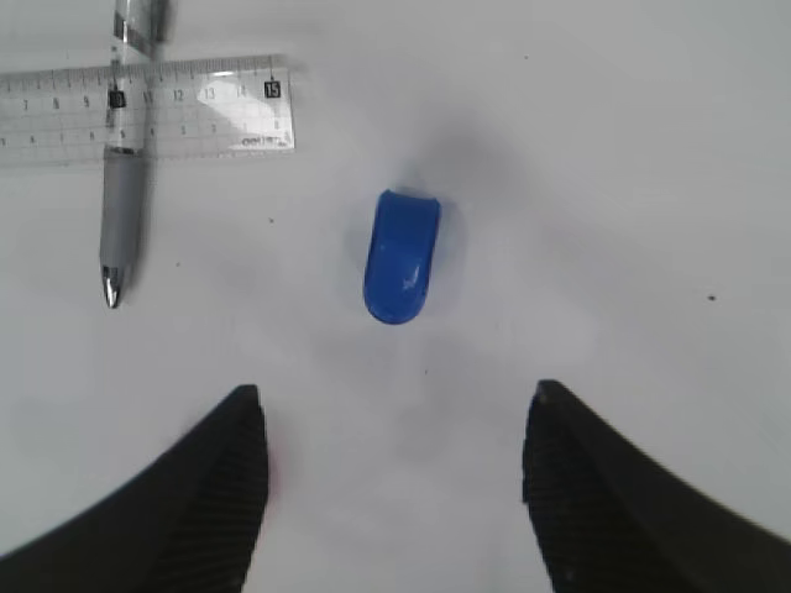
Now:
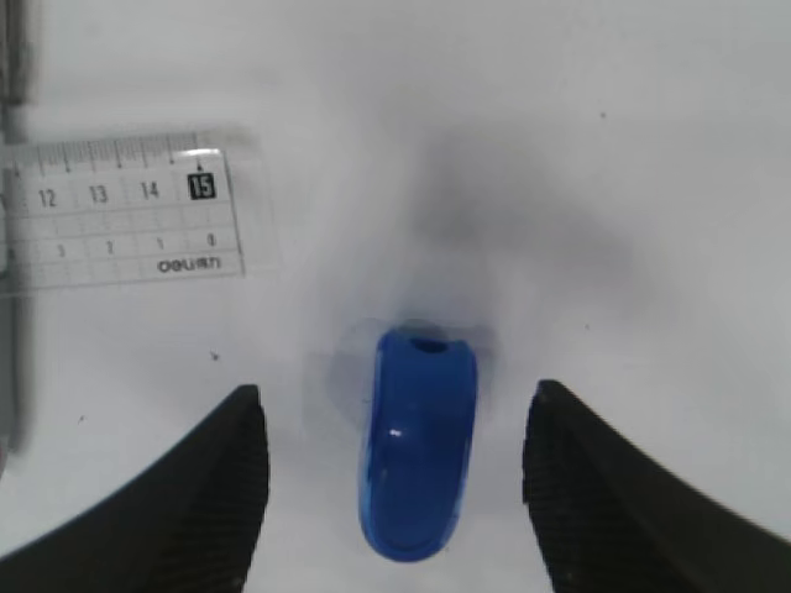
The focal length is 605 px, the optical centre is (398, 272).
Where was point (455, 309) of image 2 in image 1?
[430, 184]
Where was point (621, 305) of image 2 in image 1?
[539, 184]
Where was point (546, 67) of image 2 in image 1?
[488, 23]
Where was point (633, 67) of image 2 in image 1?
[542, 24]
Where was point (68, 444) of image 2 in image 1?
[168, 275]
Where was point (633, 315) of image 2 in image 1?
[548, 191]
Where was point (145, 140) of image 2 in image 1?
[240, 60]
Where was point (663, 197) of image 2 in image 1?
[564, 109]
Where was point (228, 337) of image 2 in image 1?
[280, 200]
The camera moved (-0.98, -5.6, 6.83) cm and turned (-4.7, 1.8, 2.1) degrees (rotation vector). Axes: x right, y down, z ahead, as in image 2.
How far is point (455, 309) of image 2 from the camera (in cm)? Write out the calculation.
Match in image 1: (430, 184)
Lens distortion: small
With the camera's turn undone = (430, 184) rotated by (4.7, -1.8, -2.1) degrees = (407, 132)
Parallax in y = 132 − 309 = -177 px
Pixels from centre = 132 − 272 = -140 px
Depth = (focal length × move down − pixels from centre × move ahead) ÷ parallax = (605 × (-5.6) − (-140) × 6.83) ÷ (-177) = (-3388 − (-956.2)) ÷ (-177) = -2431.8 ÷ (-177) = 13.7 cm
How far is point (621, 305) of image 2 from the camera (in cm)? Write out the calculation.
Match in image 1: (539, 184)
Lens distortion: small
With the camera's turn undone = (539, 184) rotated by (4.7, -1.8, -2.1) degrees = (517, 129)
Parallax in y = 129 − 305 = -176 px
Pixels from centre = 129 − 272 = -143 px
Depth = (focal length × move down − pixels from centre × move ahead) ÷ parallax = (605 × (-5.6) − (-143) × 6.83) ÷ (-176) = (-3388 − (-976.69)) ÷ (-176) = -2411.31 ÷ (-176) = 13.7 cm
